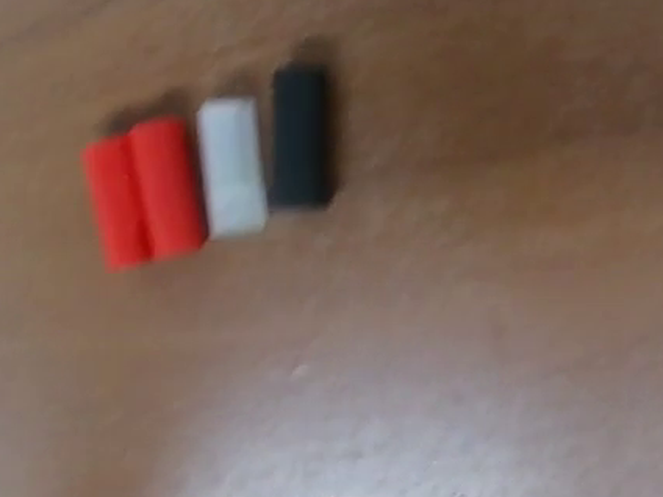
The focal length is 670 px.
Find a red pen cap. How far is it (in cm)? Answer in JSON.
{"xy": [160, 144], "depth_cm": 18.5}
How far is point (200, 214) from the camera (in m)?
0.19
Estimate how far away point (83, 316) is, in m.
0.21
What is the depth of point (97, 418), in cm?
21.5
